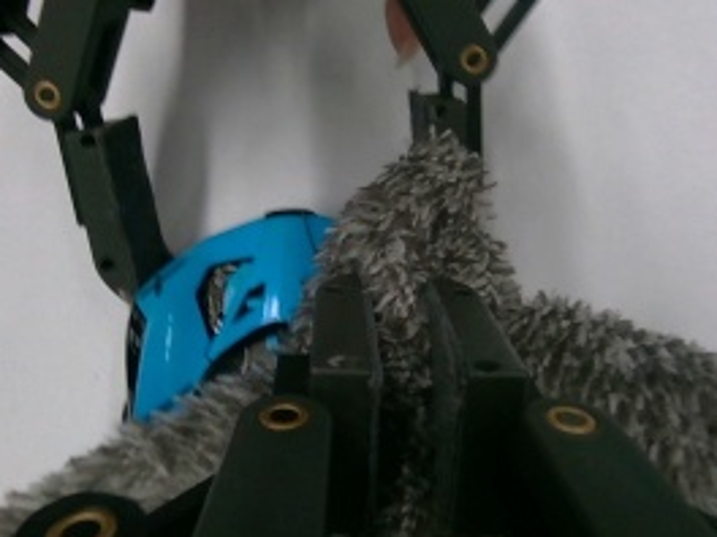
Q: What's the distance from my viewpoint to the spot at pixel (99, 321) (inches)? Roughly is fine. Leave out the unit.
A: 6
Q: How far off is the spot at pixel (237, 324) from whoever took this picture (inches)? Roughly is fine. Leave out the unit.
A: 4
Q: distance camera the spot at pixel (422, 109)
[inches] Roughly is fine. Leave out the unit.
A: 5
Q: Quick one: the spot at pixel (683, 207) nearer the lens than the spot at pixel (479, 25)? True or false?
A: false
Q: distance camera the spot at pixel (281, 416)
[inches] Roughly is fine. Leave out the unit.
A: 3
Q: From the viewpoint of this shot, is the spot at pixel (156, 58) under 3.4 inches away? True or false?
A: false
